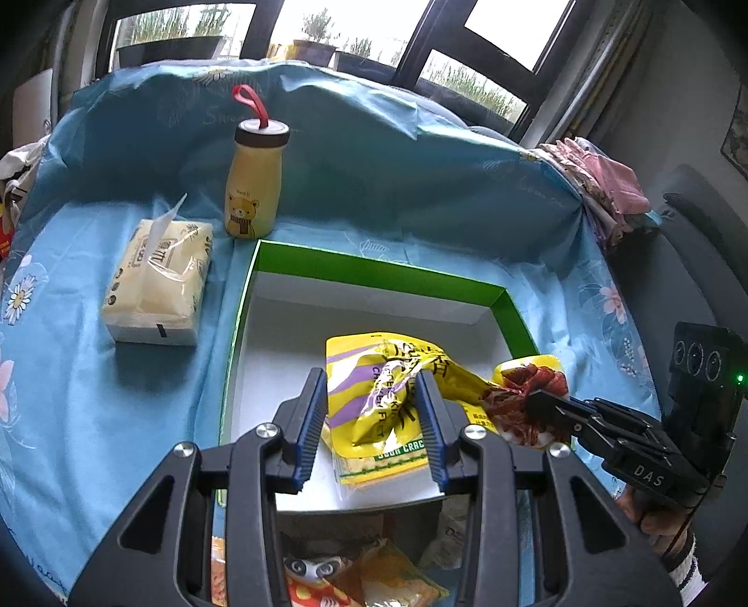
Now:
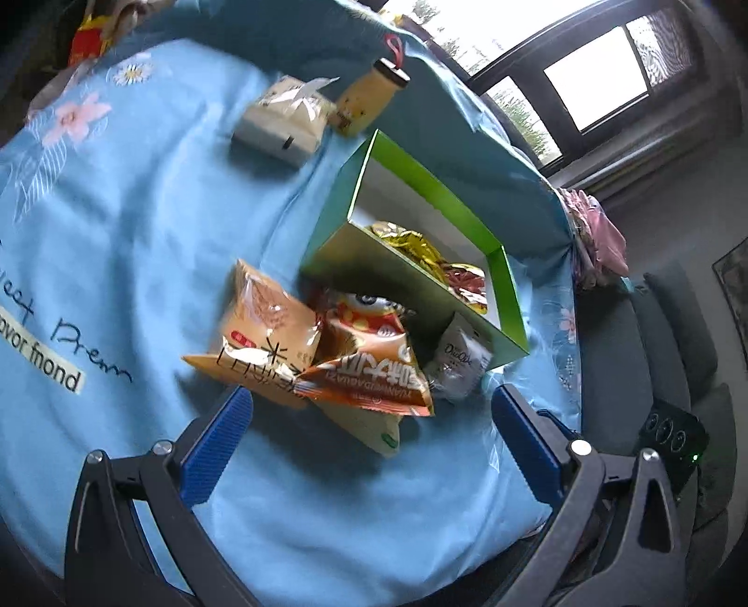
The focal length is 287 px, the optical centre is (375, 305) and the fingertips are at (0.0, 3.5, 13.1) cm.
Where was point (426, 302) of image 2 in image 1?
[393, 508]
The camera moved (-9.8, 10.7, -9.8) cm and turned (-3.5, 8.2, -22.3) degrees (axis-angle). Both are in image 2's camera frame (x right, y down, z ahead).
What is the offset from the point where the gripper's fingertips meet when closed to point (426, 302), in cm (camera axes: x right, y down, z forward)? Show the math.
In image 1: (393, 508)
Lens distortion: too large to triangulate
Depth ~ 24.5 cm
Right of the camera = (x - centre x) * depth / focal length = (426 - 375) * 24.5 / 287 = 4.4 cm
Down from the camera = (y - centre y) * depth / focal length = (302 - 305) * 24.5 / 287 = -0.3 cm
Offset = (right, down, depth) - fingertips = (4.4, -0.3, 24.5) - (0.0, 3.5, 13.1) = (4.4, -3.8, 11.4) cm
Is that point where the fingertips would close? no
